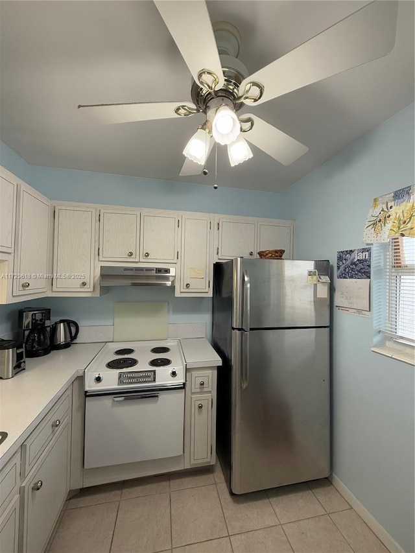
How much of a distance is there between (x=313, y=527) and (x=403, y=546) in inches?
18.3

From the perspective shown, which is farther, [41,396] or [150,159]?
[150,159]

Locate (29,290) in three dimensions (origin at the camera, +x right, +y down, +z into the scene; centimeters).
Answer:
(-122, 10, 159)

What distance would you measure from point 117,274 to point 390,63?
2.01 m

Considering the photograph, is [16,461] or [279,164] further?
[279,164]

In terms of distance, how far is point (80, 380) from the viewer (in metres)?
1.63

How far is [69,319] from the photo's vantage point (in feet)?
7.18

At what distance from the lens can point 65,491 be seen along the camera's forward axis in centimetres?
151

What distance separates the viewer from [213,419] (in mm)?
1822

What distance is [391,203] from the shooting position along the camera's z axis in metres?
1.39

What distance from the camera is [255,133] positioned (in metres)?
1.08

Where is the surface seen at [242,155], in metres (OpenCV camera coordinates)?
(0.15, -0.53, 1.01)

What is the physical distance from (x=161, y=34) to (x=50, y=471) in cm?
222

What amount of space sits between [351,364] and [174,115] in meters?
1.90

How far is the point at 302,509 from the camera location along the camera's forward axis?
1.61 meters

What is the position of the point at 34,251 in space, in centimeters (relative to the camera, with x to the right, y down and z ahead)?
(-123, -18, 165)

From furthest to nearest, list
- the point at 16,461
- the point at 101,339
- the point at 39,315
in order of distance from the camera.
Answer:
the point at 101,339 > the point at 39,315 > the point at 16,461

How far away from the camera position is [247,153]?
1005 millimetres

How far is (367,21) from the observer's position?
0.61 meters

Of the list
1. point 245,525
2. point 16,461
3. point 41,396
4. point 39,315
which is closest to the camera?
point 16,461

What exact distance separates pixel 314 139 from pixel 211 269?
4.18 ft

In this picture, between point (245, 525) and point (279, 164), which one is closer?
point (245, 525)

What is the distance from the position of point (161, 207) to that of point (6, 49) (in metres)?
1.44
